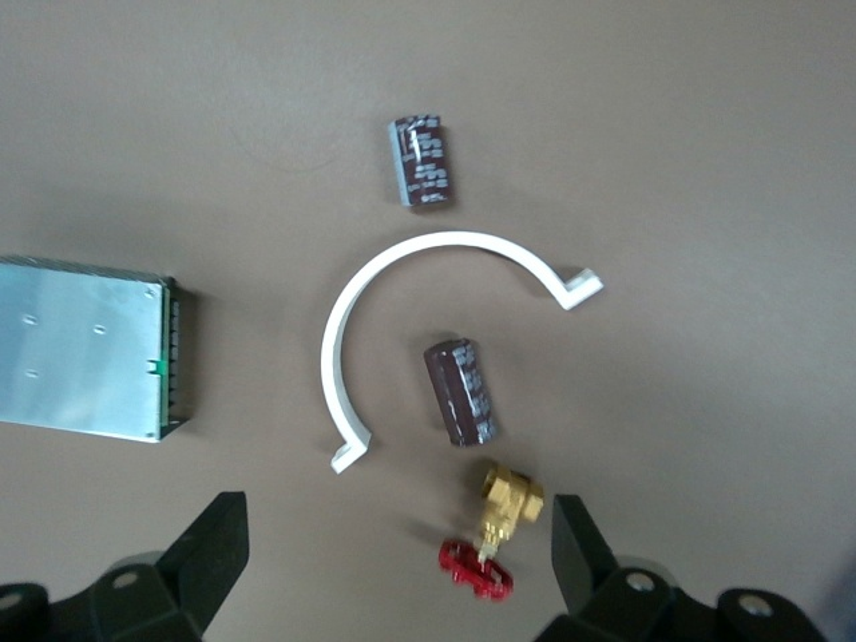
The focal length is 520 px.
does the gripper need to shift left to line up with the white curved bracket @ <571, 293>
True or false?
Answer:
false
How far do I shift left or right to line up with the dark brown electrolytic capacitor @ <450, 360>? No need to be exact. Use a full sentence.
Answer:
In the left-right direction, the dark brown electrolytic capacitor @ <450, 360> is displaced from the claw by 2 centimetres right.
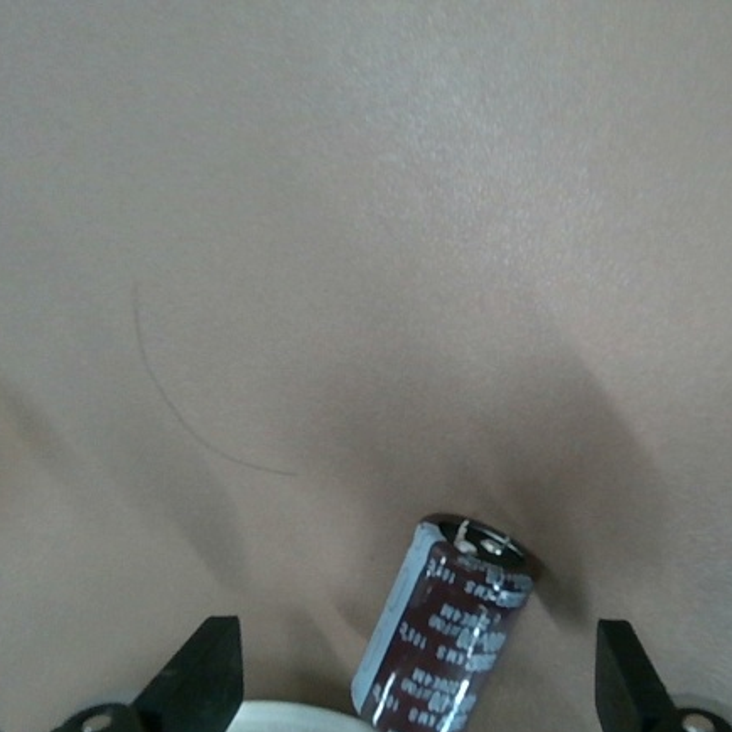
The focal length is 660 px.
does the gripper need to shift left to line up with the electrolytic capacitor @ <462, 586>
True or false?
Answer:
false
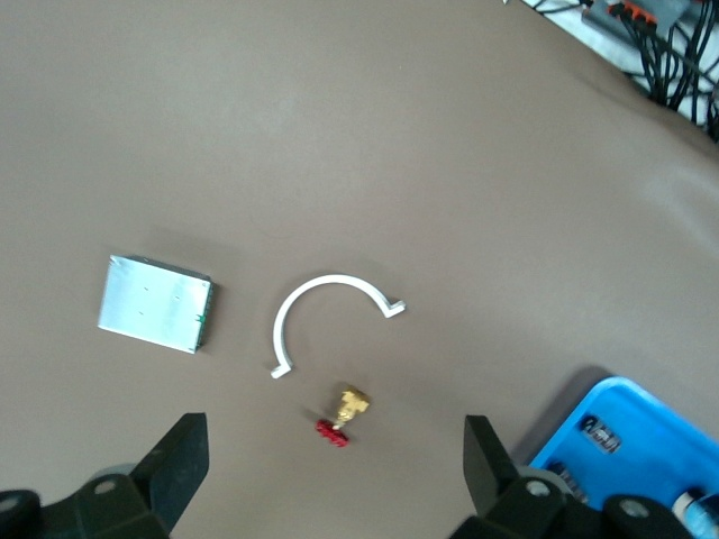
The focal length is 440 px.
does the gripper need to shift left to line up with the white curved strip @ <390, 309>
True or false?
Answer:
false
